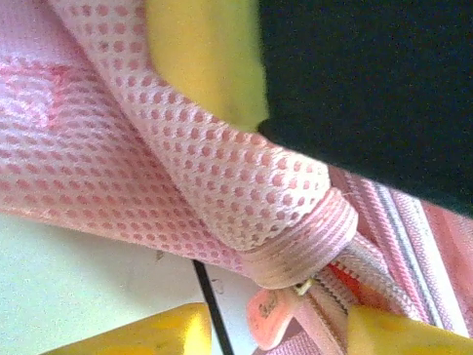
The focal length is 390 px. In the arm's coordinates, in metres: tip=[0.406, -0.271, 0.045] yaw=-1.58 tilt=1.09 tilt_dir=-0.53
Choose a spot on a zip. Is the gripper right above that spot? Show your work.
Zip: at (347, 273)
Where the gripper would land: (278, 324)
Error right in the picture ≈ 0.005 m
Error up in the picture ≈ 0.010 m
Picture right, in the arm's axes = (cos(yaw), sin(yaw)) = (cos(-1.58), sin(-1.58)) = (-0.009, -1.000)
Picture up, in the arm's axes = (-sin(yaw), cos(yaw)) = (1.000, -0.009)
Move = error right * picture right + error up * picture up = 0.005 * (-0.009, -1.000) + 0.010 * (1.000, -0.009) = (0.010, -0.005) m
Target = tip + move = (0.406, -0.271) + (0.010, -0.005) = (0.416, -0.276) m
Distance to move = sqrt(0.010^2 + (-0.005)^2) = 0.011 m
Lined up (within 0.02 m)? 0.011 < 0.02, so yes
